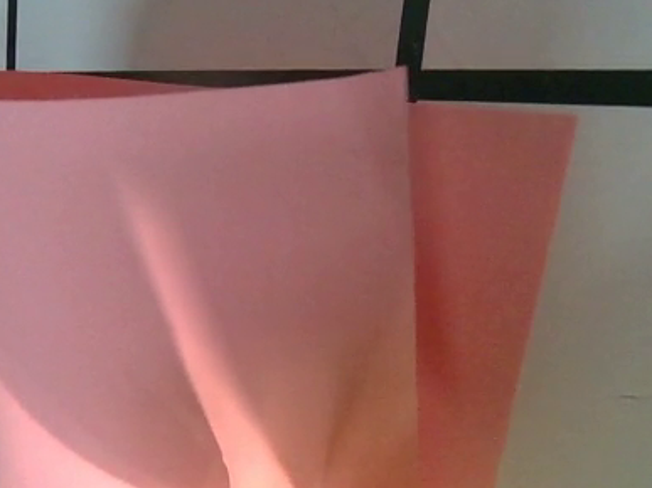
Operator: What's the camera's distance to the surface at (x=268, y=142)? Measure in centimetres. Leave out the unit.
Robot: 9.0
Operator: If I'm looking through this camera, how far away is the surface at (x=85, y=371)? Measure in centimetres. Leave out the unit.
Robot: 11.0
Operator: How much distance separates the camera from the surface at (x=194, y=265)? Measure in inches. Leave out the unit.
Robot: 3.8
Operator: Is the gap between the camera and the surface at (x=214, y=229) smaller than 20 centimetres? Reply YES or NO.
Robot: YES
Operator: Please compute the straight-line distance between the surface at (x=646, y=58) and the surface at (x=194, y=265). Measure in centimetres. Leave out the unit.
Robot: 6.2
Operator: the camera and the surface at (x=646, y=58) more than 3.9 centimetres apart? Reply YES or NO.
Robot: YES
